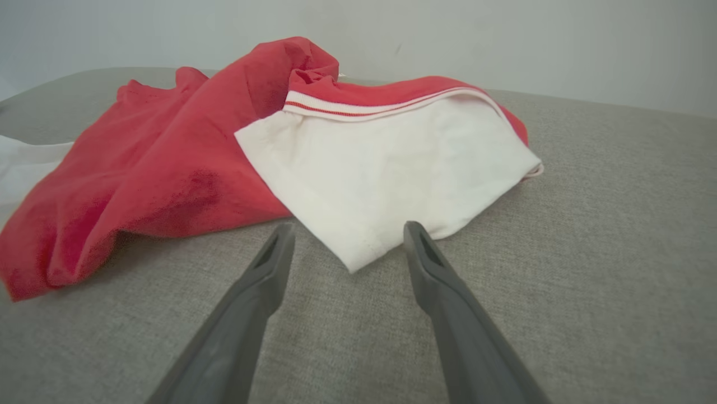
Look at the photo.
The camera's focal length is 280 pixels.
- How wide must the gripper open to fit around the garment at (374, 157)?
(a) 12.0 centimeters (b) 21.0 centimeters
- (a)
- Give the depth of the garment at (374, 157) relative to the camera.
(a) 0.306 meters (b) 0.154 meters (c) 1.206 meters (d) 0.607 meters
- (b)
